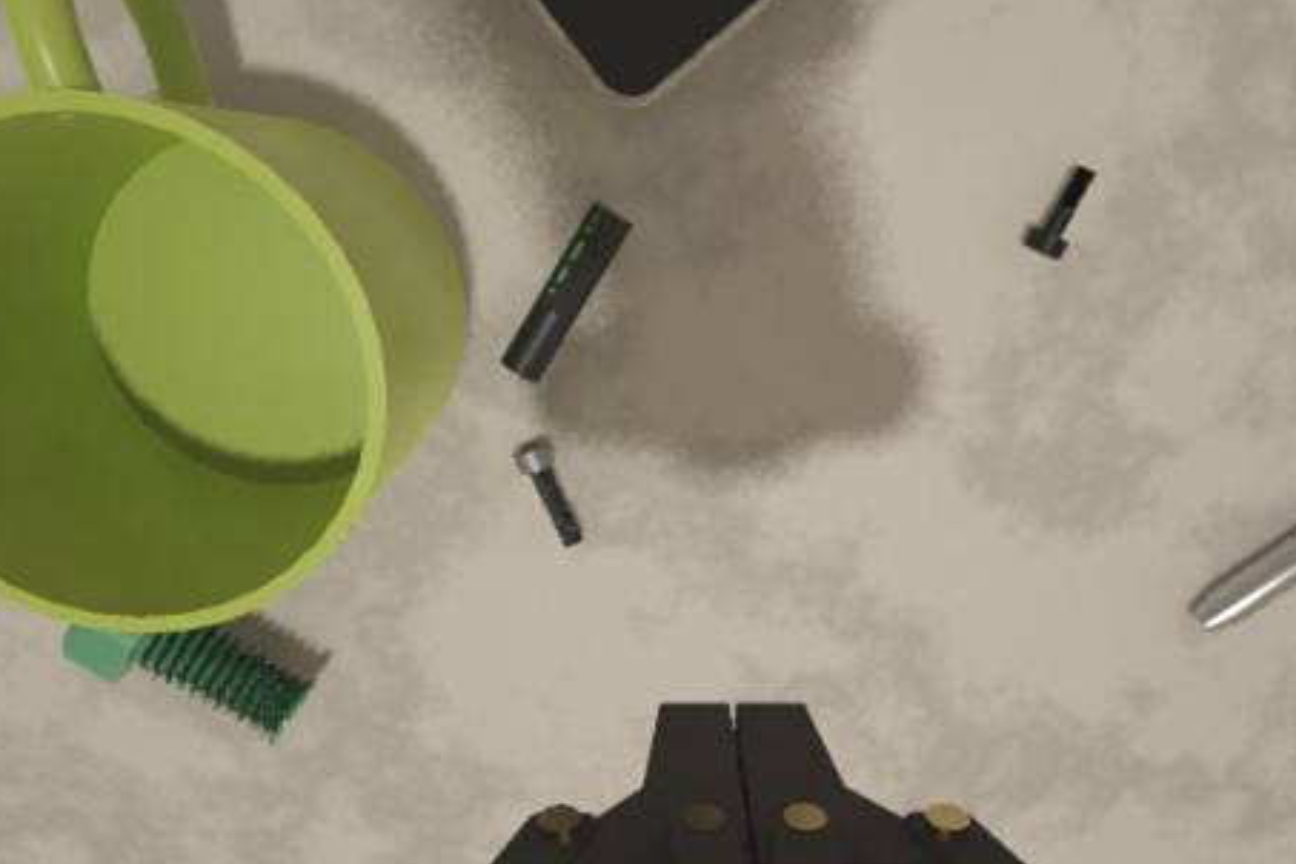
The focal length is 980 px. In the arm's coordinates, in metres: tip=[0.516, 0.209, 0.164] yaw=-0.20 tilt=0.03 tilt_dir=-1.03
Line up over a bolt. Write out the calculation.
Bolt: pixel (547, 490)
Spot straight below the gripper: (689, 470)
Offset right in the image ~ -0.035 m
Offset up in the image ~ -0.003 m
Image right, in the arm's axes = (cos(yaw), sin(yaw)) = (cos(-0.20), sin(-0.20)) = (0.980, -0.199)
Image up, in the arm's axes = (-sin(yaw), cos(yaw)) = (0.199, 0.980)
Move = offset right * image right + offset up * image up = -0.035 * (0.980, -0.199) + (-0.003) * (0.199, 0.980) = (-0.035, 0.004) m
New position = tip + move = (0.516, 0.209) + (-0.035, 0.004) = (0.481, 0.213) m
Length of the move = sqrt((-0.035)**2 + 0.004**2) = 0.035 m
Lined up before the move (within 0.02 m)? 0.035 >= 0.02, so no
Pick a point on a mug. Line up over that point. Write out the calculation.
Mug: pixel (130, 316)
Spot straight below the gripper: (689, 470)
Offset right in the image ~ -0.132 m
Offset up in the image ~ 0.040 m
Image right, in the arm's axes = (cos(yaw), sin(yaw)) = (cos(-0.20), sin(-0.20)) = (0.980, -0.199)
Image up, in the arm's axes = (-sin(yaw), cos(yaw)) = (0.199, 0.980)
Move = offset right * image right + offset up * image up = -0.132 * (0.980, -0.199) + 0.040 * (0.199, 0.980) = (-0.121, 0.065) m
New position = tip + move = (0.516, 0.209) + (-0.121, 0.065) = (0.395, 0.274) m
Length of the move = sqrt((-0.121)**2 + 0.065**2) = 0.137 m
Lined up before the move (within 0.02 m)? 0.137 >= 0.02, so no
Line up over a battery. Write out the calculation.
Battery: pixel (565, 293)
Spot straight below the gripper: (689, 470)
Offset right in the image ~ -0.029 m
Offset up in the image ~ 0.046 m
Image right, in the arm's axes = (cos(yaw), sin(yaw)) = (cos(-0.20), sin(-0.20)) = (0.980, -0.199)
Image up, in the arm's axes = (-sin(yaw), cos(yaw)) = (0.199, 0.980)
Move = offset right * image right + offset up * image up = -0.029 * (0.980, -0.199) + 0.046 * (0.199, 0.980) = (-0.019, 0.051) m
New position = tip + move = (0.516, 0.209) + (-0.019, 0.051) = (0.497, 0.260) m
Length of the move = sqrt((-0.019)**2 + 0.051**2) = 0.054 m
Lined up before the move (within 0.02 m)? 0.054 >= 0.02, so no
